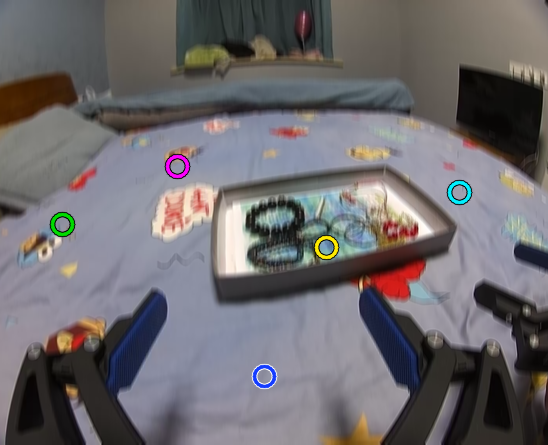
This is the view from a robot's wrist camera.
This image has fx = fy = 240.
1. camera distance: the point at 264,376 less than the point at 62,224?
yes
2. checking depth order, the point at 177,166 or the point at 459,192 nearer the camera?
the point at 459,192
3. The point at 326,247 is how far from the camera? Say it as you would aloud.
twenty-nine centimetres
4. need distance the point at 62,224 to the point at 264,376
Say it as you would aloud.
forty-five centimetres
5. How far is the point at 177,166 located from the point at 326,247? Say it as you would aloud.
forty-two centimetres
